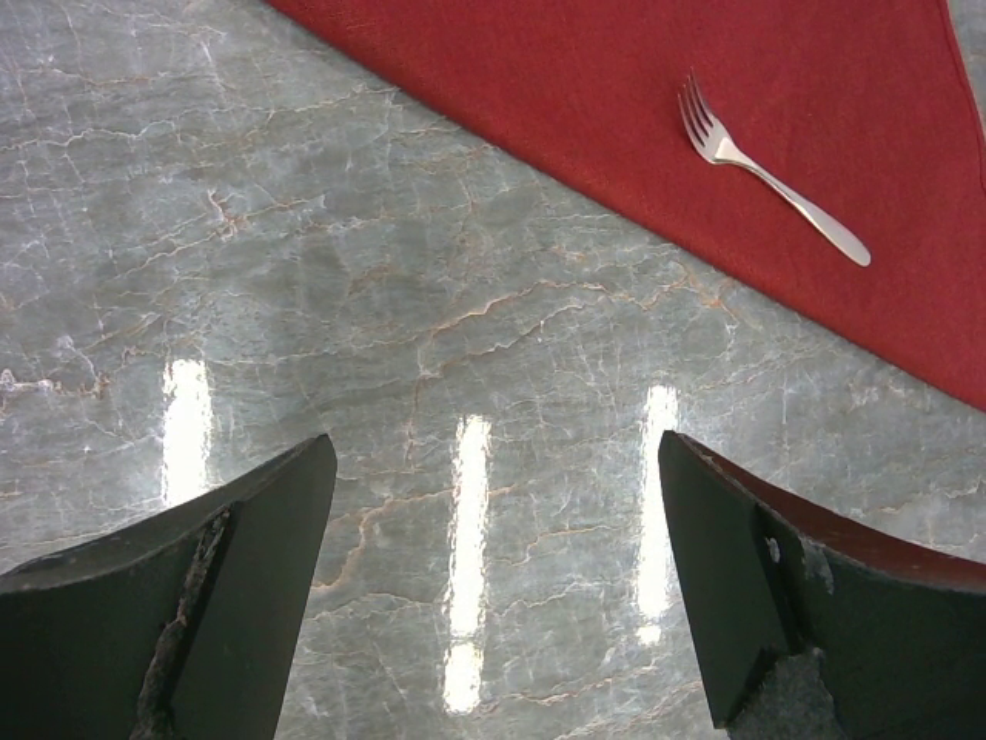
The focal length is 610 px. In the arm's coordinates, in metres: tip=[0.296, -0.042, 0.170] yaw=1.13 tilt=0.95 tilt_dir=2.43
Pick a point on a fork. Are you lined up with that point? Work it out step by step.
Fork: at (710, 137)
Spot straight below the gripper: (388, 416)
Offset right in the picture: about 0.190 m
Offset up in the picture: about 0.162 m
Picture right, in the arm's axes = (cos(yaw), sin(yaw)) = (cos(1.13), sin(1.13)) = (0.427, 0.904)
Picture up, in the arm's axes = (-sin(yaw), cos(yaw)) = (-0.904, 0.427)
Move = offset right * picture right + offset up * picture up = 0.190 * (0.427, 0.904) + 0.162 * (-0.904, 0.427) = (-0.065, 0.241) m
New position = tip + move = (0.296, -0.042) + (-0.065, 0.241) = (0.231, 0.199) m
Length of the move = sqrt((-0.065)^2 + 0.241^2) = 0.250 m
Lined up (within 0.02 m)? 0.250 >= 0.02, so no
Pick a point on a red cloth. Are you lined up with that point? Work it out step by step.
Red cloth: at (843, 93)
Spot straight below the gripper: (388, 416)
Offset right in the picture: about 0.302 m
Offset up in the picture: about 0.208 m
Picture right, in the arm's axes = (cos(yaw), sin(yaw)) = (cos(1.13), sin(1.13)) = (0.427, 0.904)
Picture up, in the arm's axes = (-sin(yaw), cos(yaw)) = (-0.904, 0.427)
Move = offset right * picture right + offset up * picture up = 0.302 * (0.427, 0.904) + 0.208 * (-0.904, 0.427) = (-0.059, 0.362) m
New position = tip + move = (0.296, -0.042) + (-0.059, 0.362) = (0.237, 0.320) m
Length of the move = sqrt((-0.059)^2 + 0.362^2) = 0.367 m
Lined up (within 0.02 m)? 0.367 >= 0.02, so no
